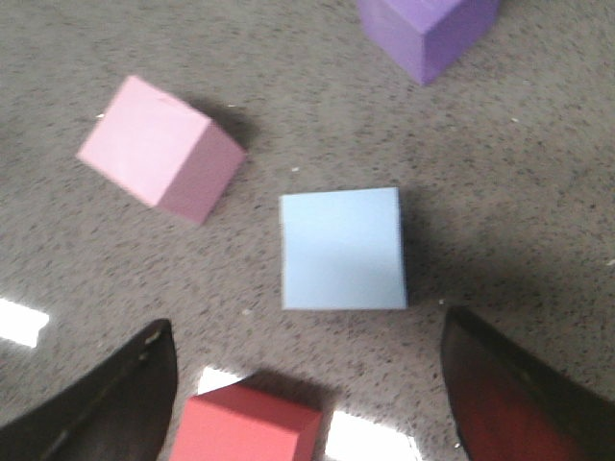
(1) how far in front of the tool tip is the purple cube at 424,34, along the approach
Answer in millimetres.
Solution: Approximately 168 mm.
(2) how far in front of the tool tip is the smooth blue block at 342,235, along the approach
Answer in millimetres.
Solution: Approximately 117 mm.
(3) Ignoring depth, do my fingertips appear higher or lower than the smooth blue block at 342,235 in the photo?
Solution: In the photo, the fingertips appear lower than the smooth blue block at 342,235.
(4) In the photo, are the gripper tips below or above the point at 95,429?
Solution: The gripper tips appear above the point at 95,429 in the photo.
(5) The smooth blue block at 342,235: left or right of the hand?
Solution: Pretty sure it's right.
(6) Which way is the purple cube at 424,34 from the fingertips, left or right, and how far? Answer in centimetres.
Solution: About 5.8 cm to the right, I think.
